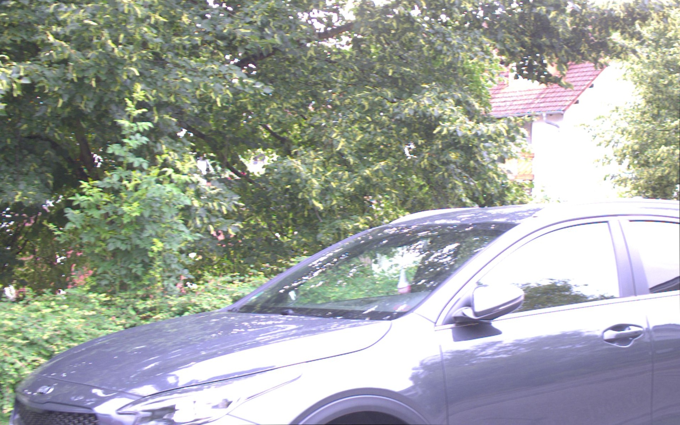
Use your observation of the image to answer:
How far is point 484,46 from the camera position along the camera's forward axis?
9842 millimetres

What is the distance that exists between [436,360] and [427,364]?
0.05 m

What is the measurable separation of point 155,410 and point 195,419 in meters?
0.14

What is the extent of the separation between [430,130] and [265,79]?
1.39 m

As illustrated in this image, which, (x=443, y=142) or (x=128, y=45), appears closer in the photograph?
(x=128, y=45)

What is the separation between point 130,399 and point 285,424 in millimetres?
589

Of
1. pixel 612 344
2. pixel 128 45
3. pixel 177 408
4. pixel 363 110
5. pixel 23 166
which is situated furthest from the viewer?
pixel 363 110

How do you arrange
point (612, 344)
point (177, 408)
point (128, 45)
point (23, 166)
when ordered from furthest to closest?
1. point (23, 166)
2. point (128, 45)
3. point (612, 344)
4. point (177, 408)

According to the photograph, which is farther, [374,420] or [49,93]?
[49,93]

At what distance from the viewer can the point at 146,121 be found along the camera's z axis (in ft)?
27.2

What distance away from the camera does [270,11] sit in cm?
923

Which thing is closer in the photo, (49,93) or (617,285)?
(617,285)

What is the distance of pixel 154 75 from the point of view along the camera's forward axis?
843 cm

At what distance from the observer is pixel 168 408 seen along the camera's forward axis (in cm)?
426

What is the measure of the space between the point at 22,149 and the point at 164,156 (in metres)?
1.23

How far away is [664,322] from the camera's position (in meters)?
5.22

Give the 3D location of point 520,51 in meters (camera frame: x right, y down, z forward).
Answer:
(1.53, -1.31, 10.16)

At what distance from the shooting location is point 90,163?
11001mm

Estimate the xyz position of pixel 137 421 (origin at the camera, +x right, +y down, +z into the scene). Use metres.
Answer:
(-0.69, 0.73, 4.20)

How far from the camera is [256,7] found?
936 cm

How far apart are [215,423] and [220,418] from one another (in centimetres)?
4

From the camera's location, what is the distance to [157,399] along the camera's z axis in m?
4.27

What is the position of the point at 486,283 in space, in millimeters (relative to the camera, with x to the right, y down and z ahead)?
(592, 296, 4816)
